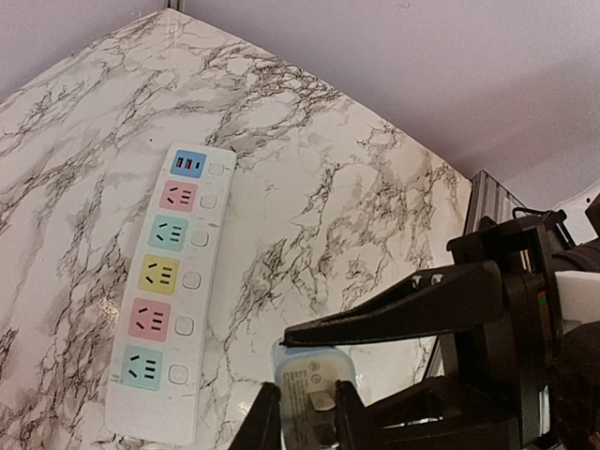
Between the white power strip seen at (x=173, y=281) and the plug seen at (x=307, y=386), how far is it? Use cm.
20.6 cm
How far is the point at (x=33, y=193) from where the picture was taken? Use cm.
27.4 cm
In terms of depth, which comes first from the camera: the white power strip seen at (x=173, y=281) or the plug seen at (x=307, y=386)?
the plug
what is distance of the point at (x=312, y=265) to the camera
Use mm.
342 mm
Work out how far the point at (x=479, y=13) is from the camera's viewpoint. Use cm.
33.4 cm
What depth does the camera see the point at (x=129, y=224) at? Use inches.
11.8 in
